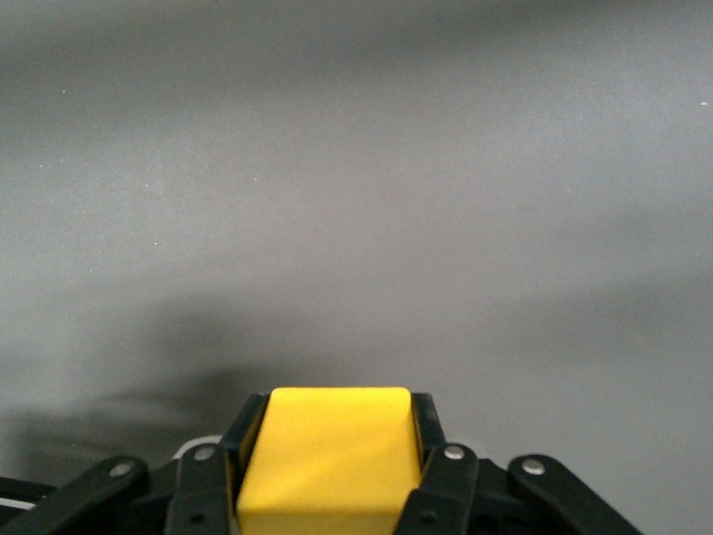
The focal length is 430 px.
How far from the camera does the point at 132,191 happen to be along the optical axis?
0.41 meters

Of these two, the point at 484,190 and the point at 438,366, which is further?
the point at 438,366

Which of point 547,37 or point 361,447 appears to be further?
point 547,37

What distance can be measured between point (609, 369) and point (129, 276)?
48.2cm

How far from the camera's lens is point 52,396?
18.00 inches

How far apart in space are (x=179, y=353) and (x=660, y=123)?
0.50 m

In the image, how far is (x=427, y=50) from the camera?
0.37 m

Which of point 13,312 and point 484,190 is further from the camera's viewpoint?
point 13,312

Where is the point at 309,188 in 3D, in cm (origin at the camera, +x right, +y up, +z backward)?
(-4.7, 7.5, -40.2)

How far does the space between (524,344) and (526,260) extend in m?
0.08

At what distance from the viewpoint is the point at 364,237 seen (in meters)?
0.41

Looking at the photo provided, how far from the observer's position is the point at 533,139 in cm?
38.2

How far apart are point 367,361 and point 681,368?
304mm

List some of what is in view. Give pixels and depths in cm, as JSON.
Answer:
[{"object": "block", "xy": [325, 457], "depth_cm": 11.9}]

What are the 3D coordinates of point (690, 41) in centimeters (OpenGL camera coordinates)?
(27.8, 19.1, -36.1)

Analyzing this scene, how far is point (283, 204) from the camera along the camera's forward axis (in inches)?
15.97

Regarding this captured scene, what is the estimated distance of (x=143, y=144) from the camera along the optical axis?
1.323 ft

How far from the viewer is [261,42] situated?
1.249ft
